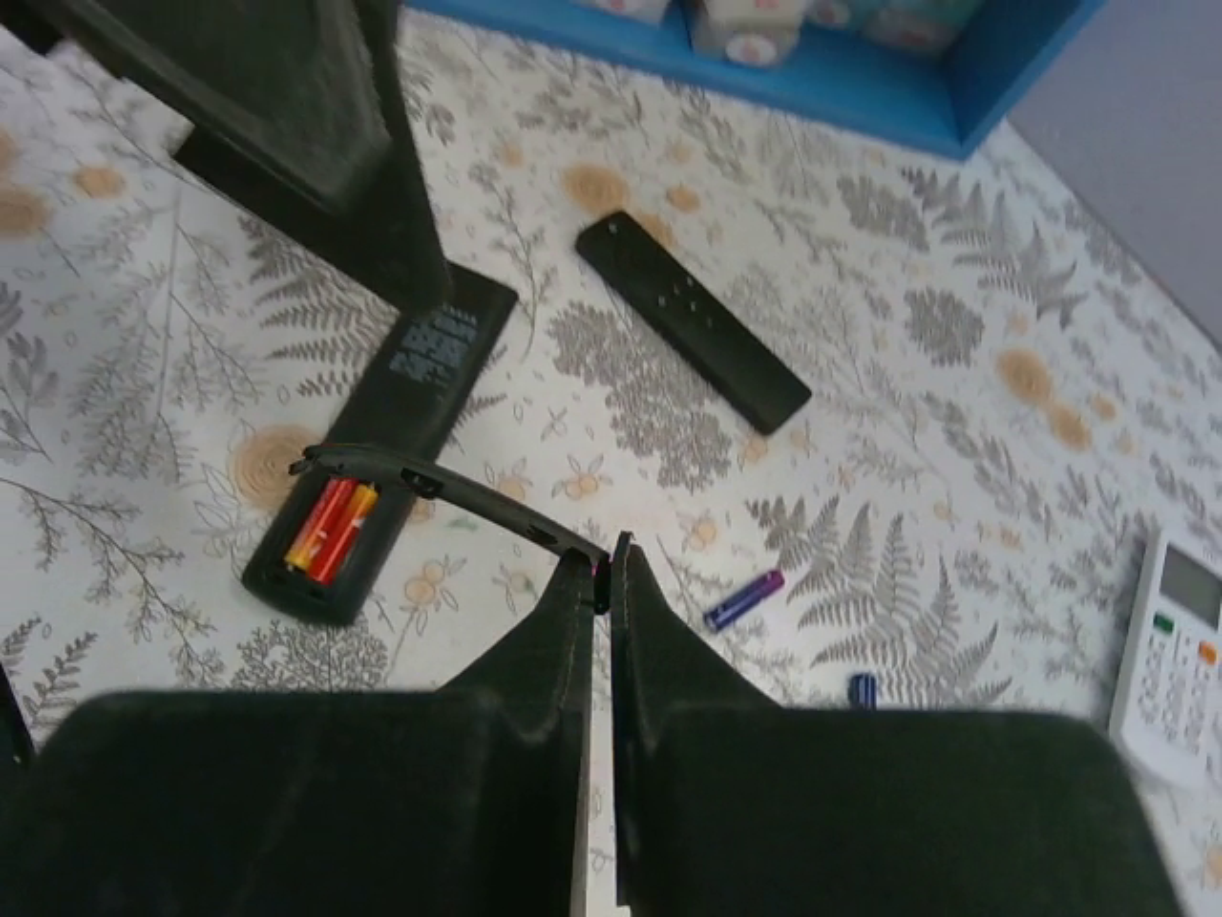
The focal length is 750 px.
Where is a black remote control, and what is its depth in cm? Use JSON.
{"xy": [638, 268], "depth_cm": 40.0}
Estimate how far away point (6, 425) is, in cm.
29.7
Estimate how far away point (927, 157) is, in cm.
53.2
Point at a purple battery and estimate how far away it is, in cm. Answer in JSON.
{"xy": [757, 591], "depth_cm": 34.3}
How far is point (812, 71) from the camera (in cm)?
51.7
